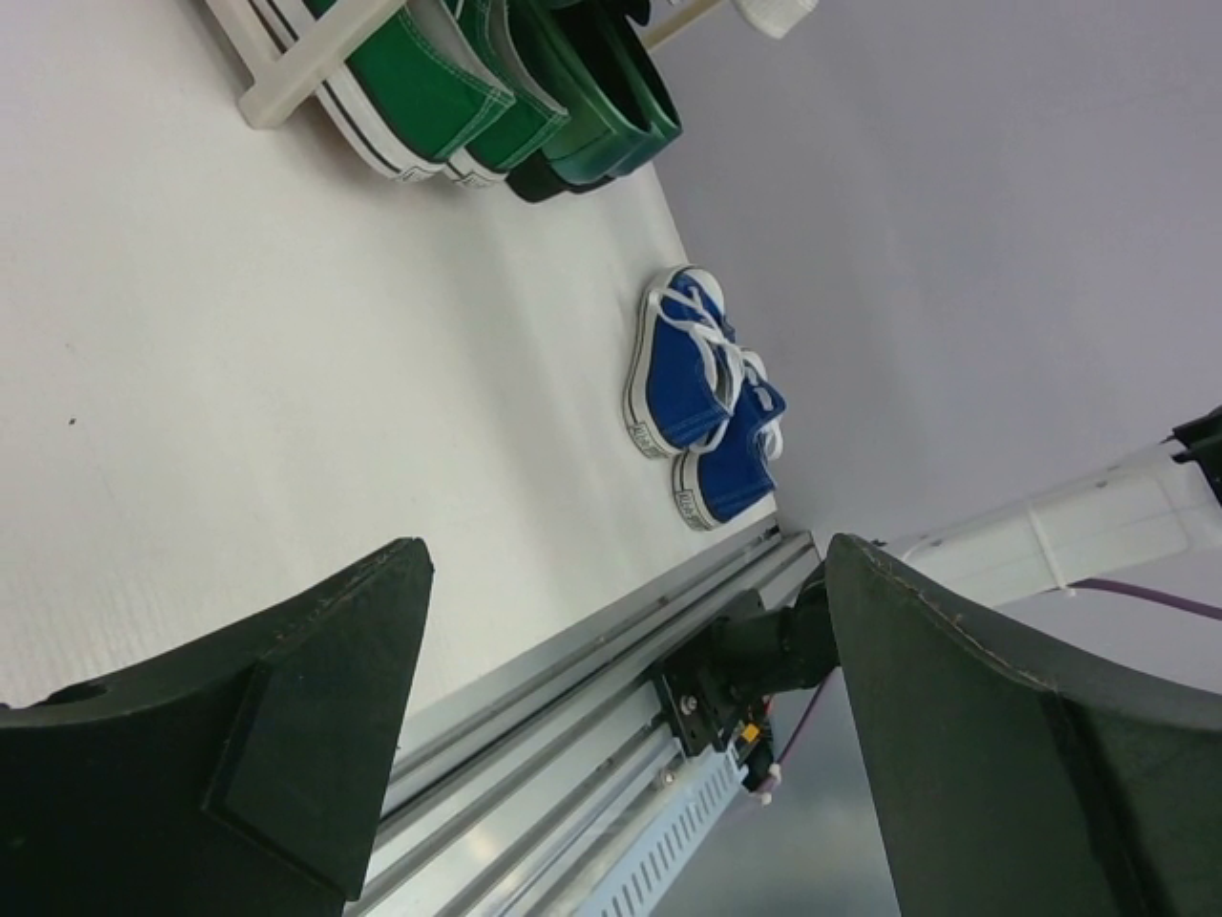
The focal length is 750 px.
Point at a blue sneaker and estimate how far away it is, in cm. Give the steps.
Pixel: (684, 377)
Opposite edges: (635, 355), (744, 375)
Span in the image = √((744 − 635)² + (375 − 355)²) = 111 px
Physical span ≈ 9.3 cm
Depth = focal length × physical span ÷ span in the image = 750 × 9.3 ÷ 111 = 62.8 cm
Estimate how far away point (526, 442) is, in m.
0.478
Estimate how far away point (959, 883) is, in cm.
8.9
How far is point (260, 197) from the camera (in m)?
0.363
